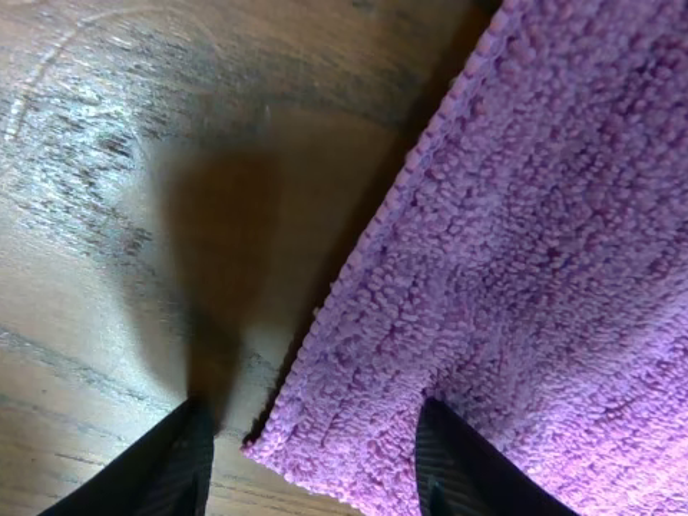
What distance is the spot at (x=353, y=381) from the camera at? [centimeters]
9.1 centimeters
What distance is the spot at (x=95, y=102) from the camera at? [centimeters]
6.2 centimeters
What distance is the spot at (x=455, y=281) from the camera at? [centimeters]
8.3 centimeters
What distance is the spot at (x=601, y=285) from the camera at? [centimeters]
8.7 centimeters
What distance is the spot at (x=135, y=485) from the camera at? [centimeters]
5.9 centimeters
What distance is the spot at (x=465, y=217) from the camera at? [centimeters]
7.7 centimeters
